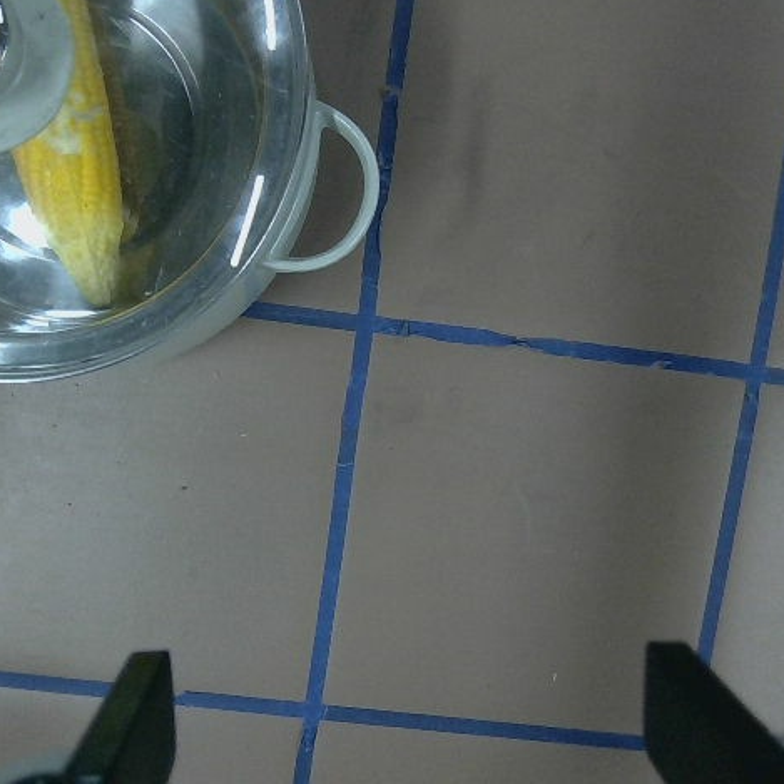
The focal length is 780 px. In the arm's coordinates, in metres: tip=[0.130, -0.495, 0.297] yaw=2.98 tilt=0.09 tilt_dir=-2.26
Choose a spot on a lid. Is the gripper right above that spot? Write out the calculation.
Lid: at (39, 157)
Going straight down, the gripper lands at: (346, 462)
Error right in the picture: about -0.133 m
Error up in the picture: about 0.152 m
Picture right, in the arm's axes = (cos(yaw), sin(yaw)) = (cos(2.98), sin(2.98)) = (-0.987, 0.161)
Picture up, in the arm's axes = (-sin(yaw), cos(yaw)) = (-0.161, -0.987)
Move = error right * picture right + error up * picture up = -0.133 * (-0.987, 0.161) + 0.152 * (-0.161, -0.987) = (0.107, -0.171) m
New position = tip + move = (0.130, -0.495) + (0.107, -0.171) = (0.237, -0.666) m
Length of the move = sqrt(0.107^2 + (-0.171)^2) = 0.202 m
Lined up (within 0.02 m)? 0.202 >= 0.02, so no
